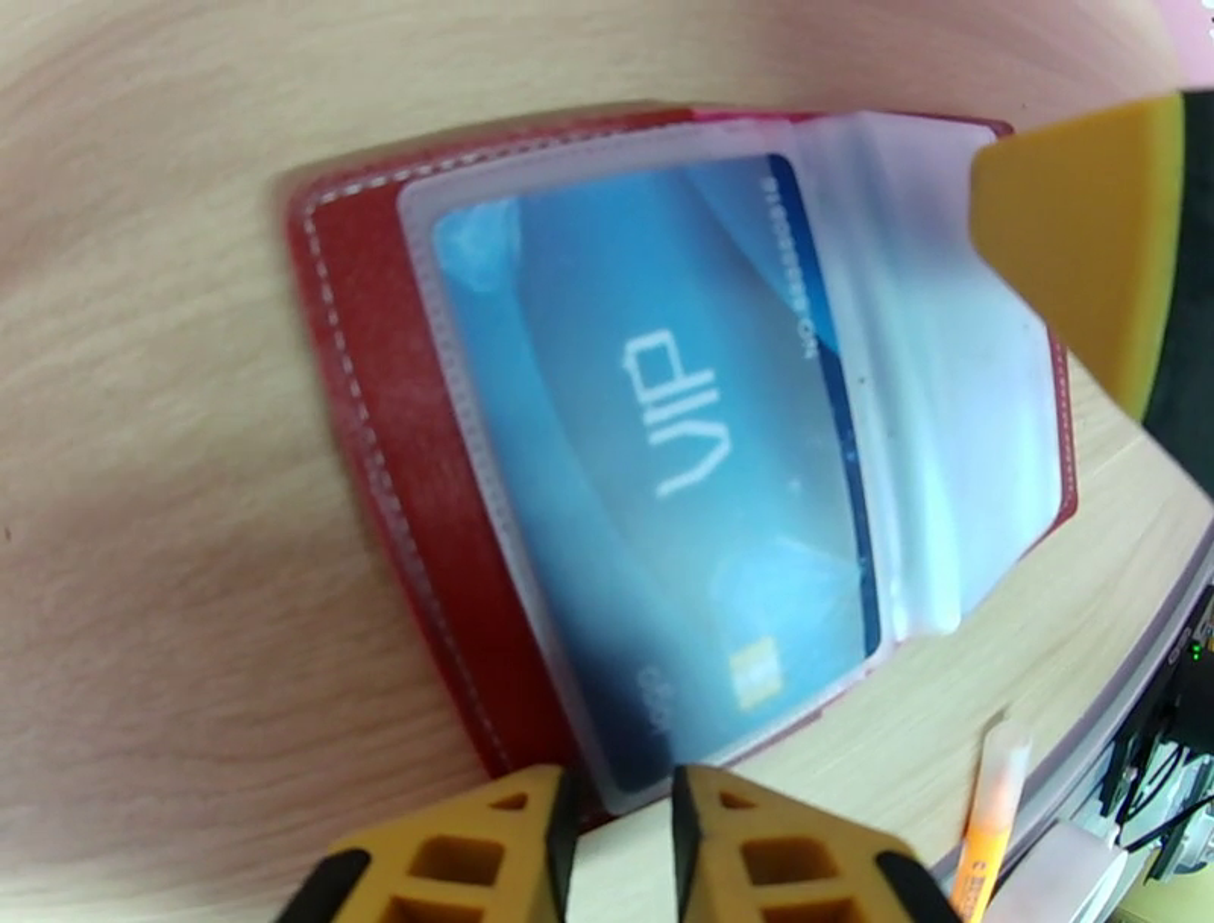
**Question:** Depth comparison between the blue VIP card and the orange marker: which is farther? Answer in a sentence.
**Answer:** Of the pair the blue VIP card and the orange marker, the one farther out is the orange marker.

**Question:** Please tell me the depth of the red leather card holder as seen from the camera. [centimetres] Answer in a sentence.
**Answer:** The red leather card holder appears at a camera distance of 7.3 centimeters.

